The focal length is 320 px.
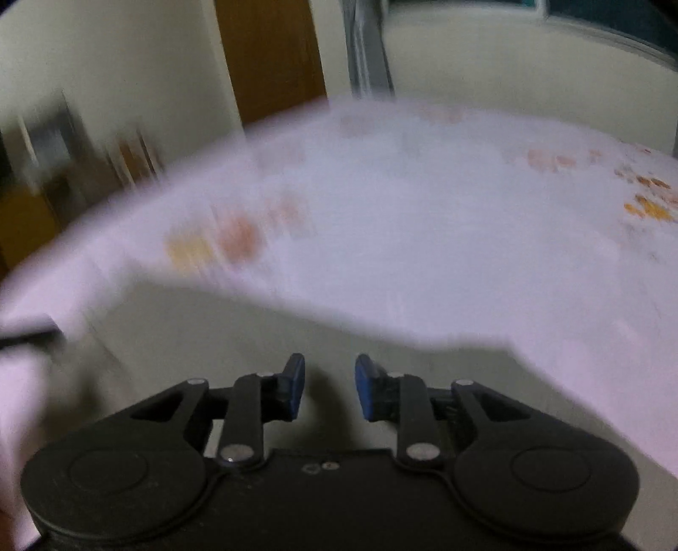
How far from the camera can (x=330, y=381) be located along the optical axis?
0.16 metres

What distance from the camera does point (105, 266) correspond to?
13.71 inches

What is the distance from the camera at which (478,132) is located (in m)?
0.55

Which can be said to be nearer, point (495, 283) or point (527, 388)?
point (527, 388)

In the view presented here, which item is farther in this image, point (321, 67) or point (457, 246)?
point (321, 67)

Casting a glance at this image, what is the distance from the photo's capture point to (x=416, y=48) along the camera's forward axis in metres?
1.17

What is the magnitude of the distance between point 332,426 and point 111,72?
222.3 cm

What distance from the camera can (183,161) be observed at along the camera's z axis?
189.2cm

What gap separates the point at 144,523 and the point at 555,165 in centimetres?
57.0

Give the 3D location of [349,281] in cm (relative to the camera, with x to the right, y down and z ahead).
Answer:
(1.3, -0.7, 25.3)

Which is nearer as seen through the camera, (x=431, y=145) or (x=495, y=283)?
(x=495, y=283)

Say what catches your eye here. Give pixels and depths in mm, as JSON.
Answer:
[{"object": "bedsheet", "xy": [424, 233], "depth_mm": 285}, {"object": "pants", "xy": [211, 339], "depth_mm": 186}]

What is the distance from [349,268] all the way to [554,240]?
202mm

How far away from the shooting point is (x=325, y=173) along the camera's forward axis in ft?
1.46

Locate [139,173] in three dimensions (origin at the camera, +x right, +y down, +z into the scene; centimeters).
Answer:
(-121.0, -72.4, 159.0)

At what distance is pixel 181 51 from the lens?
1507 millimetres

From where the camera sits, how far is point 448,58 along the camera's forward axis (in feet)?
3.67

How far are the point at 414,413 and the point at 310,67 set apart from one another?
1968 mm
